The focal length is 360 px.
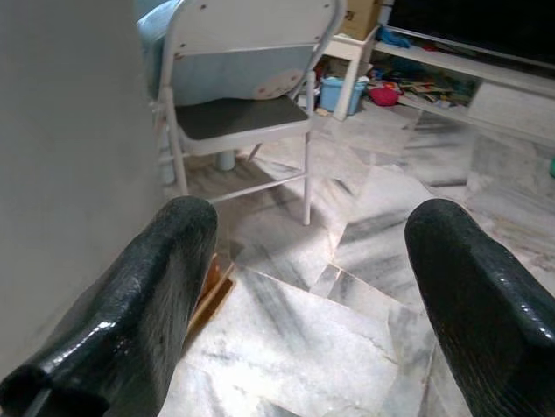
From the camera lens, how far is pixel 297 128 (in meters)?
0.976

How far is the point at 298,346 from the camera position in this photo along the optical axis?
89.8cm

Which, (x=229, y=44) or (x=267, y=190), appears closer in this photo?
(x=229, y=44)

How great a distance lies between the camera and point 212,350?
0.864 m

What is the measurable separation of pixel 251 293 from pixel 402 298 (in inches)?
17.38

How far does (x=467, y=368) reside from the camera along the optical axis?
7.4cm

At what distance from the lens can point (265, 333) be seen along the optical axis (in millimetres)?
912

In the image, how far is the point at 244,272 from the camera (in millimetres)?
1039

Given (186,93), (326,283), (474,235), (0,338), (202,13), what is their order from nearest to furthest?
(474,235) < (0,338) < (202,13) < (186,93) < (326,283)

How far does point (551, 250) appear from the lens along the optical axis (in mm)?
1266

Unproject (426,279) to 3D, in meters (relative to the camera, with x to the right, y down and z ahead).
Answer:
(0.039, 0.019, 0.092)

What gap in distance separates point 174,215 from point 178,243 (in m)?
0.012

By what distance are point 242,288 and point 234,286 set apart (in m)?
0.025

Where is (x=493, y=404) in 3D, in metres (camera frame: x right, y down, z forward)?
(0.040, 0.036, 0.066)

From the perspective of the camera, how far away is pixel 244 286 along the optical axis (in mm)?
1006

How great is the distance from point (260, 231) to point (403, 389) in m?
0.597

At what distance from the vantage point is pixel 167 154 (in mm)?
862

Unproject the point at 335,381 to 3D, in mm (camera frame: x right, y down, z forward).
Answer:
(139, 412, 846)

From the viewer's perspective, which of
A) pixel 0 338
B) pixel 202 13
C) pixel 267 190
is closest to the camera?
pixel 0 338

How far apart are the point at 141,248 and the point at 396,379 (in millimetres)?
949

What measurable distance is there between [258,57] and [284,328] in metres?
0.680

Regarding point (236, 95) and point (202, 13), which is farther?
point (236, 95)

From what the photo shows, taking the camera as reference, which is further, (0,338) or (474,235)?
(0,338)
